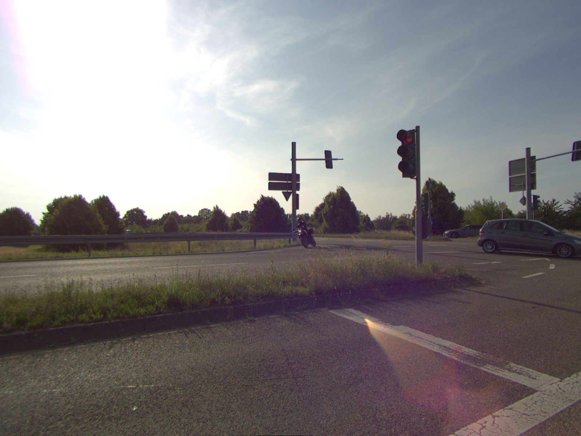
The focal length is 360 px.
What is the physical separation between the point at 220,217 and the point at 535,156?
58896mm

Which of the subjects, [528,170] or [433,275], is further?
[528,170]

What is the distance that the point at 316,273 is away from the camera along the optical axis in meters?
7.11

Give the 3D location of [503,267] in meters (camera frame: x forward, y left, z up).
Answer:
(11.12, -6.52, -1.46)

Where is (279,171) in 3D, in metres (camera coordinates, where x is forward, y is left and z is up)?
(27.16, 0.86, 3.42)

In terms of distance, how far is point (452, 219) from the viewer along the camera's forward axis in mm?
48231

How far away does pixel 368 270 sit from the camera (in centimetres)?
762

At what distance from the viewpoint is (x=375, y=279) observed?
739cm

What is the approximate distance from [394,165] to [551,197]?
79311 mm

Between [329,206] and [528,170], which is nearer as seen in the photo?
[528,170]

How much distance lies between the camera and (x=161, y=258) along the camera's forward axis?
39.0 ft

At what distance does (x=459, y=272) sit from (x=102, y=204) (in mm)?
56669

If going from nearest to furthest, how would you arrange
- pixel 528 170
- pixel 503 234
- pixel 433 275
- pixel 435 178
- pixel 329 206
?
1. pixel 433 275
2. pixel 503 234
3. pixel 528 170
4. pixel 435 178
5. pixel 329 206

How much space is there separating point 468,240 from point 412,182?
10.6 m

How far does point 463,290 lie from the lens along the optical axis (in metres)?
7.63

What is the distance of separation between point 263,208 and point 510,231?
51783 mm

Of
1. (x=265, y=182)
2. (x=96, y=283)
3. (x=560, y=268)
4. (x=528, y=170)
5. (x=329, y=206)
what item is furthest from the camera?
(x=329, y=206)

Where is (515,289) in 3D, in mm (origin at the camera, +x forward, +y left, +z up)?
(7796, -4825, -1471)

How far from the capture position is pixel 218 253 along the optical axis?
1424cm

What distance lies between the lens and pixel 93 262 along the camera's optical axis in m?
10.9

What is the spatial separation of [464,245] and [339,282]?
16.1 metres

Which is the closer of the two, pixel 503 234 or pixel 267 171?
pixel 503 234

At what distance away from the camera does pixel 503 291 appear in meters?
7.49
